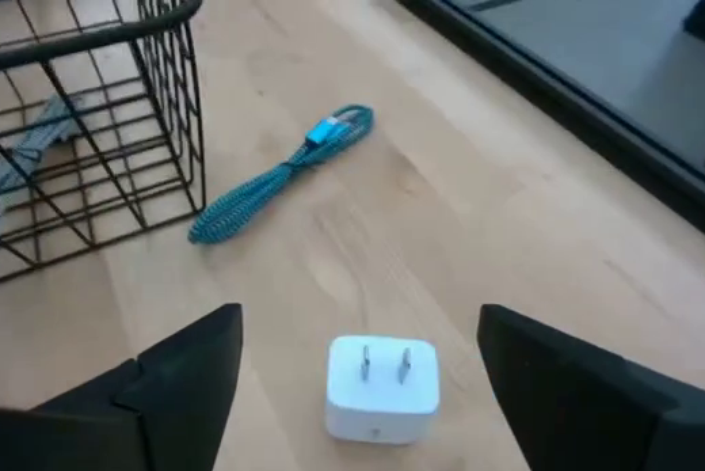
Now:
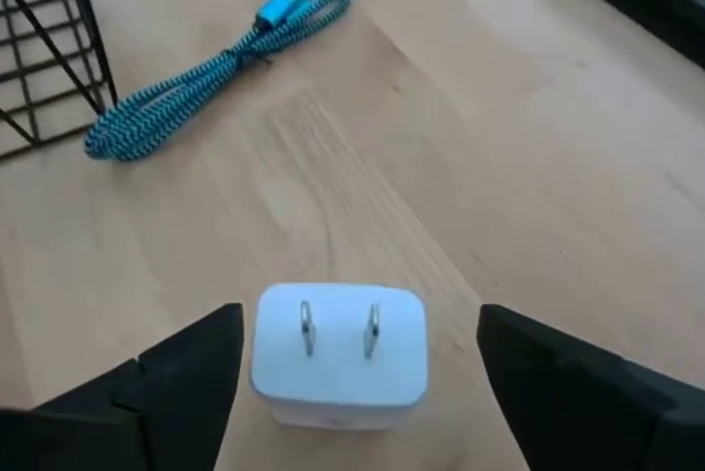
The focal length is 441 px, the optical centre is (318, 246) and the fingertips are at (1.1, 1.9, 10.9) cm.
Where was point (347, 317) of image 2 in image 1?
[389, 356]
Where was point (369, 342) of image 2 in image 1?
[403, 372]
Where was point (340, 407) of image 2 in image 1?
[383, 415]
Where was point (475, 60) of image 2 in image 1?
[466, 171]
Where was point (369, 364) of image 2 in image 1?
[402, 387]
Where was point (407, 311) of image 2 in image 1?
[427, 353]
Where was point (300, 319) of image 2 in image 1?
[362, 357]
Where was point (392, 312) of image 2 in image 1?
[418, 353]
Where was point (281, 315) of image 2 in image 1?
[347, 355]
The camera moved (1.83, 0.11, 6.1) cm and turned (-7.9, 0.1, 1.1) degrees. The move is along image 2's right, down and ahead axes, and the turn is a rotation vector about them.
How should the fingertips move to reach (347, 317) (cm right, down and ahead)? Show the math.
In image 1: (389, 356)
Lens distortion: small
With the camera's turn undone = (389, 356) rotated by (7.9, -0.1, -1.1) degrees = (388, 292)
Shift in x = 388 - 347 = 41 px
Pixels from centre = 388 - 318 = 70 px
Depth = (focal length * move right - pixels from centre * move ahead) / shift = (441 * 1.83 - 70 * 6.1) / 41 = (807.03 - 427) / 41 = 380.03 / 41 = 9.3 cm
Right of the camera = (x - centre x) * depth / focal length = (347 - 318) * 9.3 / 441 = 0.6 cm
Down from the camera = (y - centre y) * depth / focal length = (317 - 246) * 9.3 / 441 = 1.5 cm
Offset = (right, down, depth) - fingertips = (0.6, 1.5, 9.3) - (1.1, 1.9, 10.9) = (-0.5, -0.4, -1.6) cm
If I closed now, would that point be between the fingertips? yes
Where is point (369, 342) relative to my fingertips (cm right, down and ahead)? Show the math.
In image 1: (403, 372)
Lens distortion: small
With the camera's turn undone = (403, 372) rotated by (7.9, -0.1, -1.1) degrees = (402, 307)
Shift in y = 307 - 342 = -35 px
Pixels from centre = 307 - 246 = 61 px
Depth = (focal length * move down - pixels from centre * move ahead) / shift = (441 * 0.11 - 61 * 6.1) / (-35) = (48.51 - 372.1) / (-35) = -323.59 / (-35) = 9.2 cm
Right of the camera = (x - centre x) * depth / focal length = (369 - 318) * 9.2 / 441 = 1.1 cm
Down from the camera = (y - centre y) * depth / focal length = (342 - 246) * 9.2 / 441 = 2.0 cm
Offset = (right, down, depth) - fingertips = (1.1, 2.0, 9.2) - (1.1, 1.9, 10.9) = (0.0, 0.1, -1.7) cm
If I closed now, would that point be between the fingertips? yes
